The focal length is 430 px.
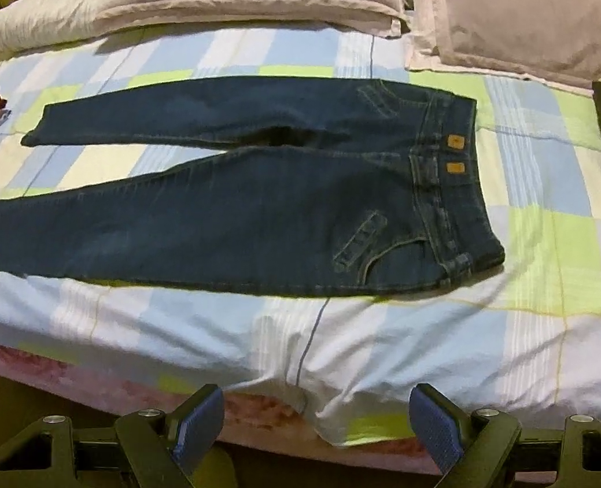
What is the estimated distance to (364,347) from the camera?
43.8 centimetres

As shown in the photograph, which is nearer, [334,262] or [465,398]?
[465,398]

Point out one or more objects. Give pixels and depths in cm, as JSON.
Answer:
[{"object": "checked bedsheet", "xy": [575, 293], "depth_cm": 43.9}]

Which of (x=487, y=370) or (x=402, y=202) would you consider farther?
(x=402, y=202)

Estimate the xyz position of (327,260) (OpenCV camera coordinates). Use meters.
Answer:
(0.031, 0.019, 0.513)

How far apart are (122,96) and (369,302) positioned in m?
0.672

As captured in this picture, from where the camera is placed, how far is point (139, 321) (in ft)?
1.597

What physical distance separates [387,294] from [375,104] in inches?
14.53

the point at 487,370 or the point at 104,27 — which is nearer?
the point at 487,370

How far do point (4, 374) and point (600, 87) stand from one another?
4.483 feet

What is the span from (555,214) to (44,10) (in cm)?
136.0

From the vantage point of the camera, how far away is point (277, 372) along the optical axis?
448 mm

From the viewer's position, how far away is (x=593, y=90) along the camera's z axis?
0.695 meters

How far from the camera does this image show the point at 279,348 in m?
0.449

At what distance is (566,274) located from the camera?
458mm

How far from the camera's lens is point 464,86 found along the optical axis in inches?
28.84

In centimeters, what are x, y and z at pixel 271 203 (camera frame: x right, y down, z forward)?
(-3.8, -5.3, 57.0)

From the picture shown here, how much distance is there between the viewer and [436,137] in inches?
25.14
